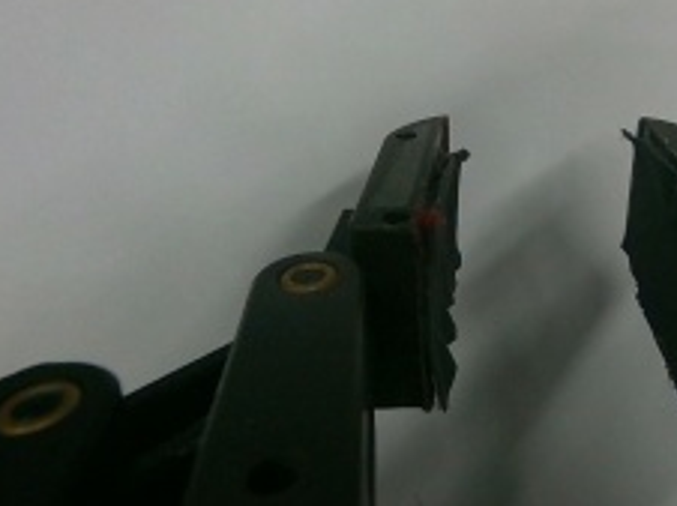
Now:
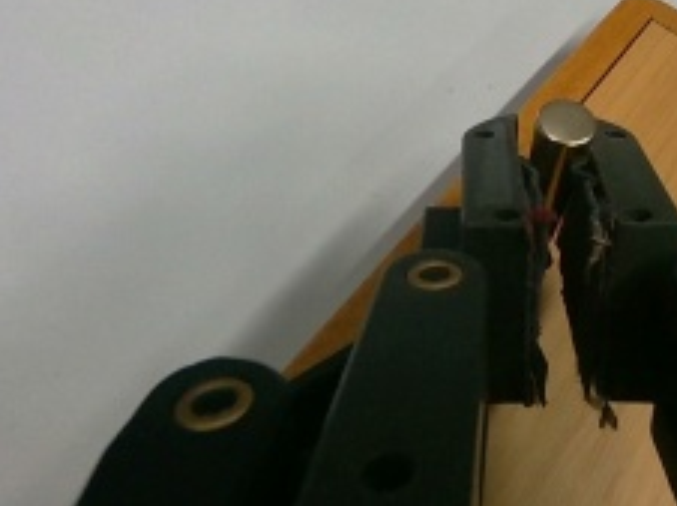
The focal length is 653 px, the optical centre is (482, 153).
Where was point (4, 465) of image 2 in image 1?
out of view
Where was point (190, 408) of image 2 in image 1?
on the gripper
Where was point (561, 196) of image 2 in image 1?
on the gripper
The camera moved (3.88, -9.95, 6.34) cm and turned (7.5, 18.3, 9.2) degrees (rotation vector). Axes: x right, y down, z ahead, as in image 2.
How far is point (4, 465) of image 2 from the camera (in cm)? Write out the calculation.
Same point in image 1: out of view, so can't triangulate
Depth by eye ≈ 10.1 cm
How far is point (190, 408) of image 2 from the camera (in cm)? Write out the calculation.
Same point in image 1: it moves with the camera, so can't triangulate
Depth by eye ≈ 5.1 cm
